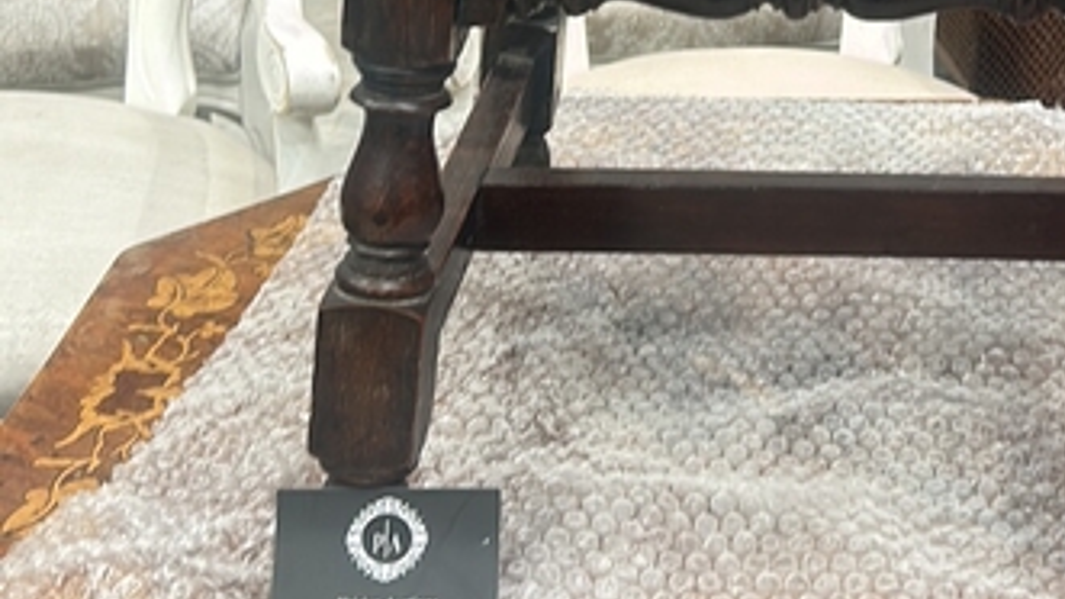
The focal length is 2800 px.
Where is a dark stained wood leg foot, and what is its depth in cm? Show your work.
Position in the image: (371, 417)
Endpoints: (361, 487), (381, 304)
Size in pixels = √((381 - 361)² + (487 - 304)²) = 184 px
Real size ≈ 7.7 cm
Depth = focal length · real size / size in pixels = 2800 · 7.7 / 184 = 117.2 cm
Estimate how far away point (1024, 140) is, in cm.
154.9
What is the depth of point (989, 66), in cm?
211.0
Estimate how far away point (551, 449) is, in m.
1.261
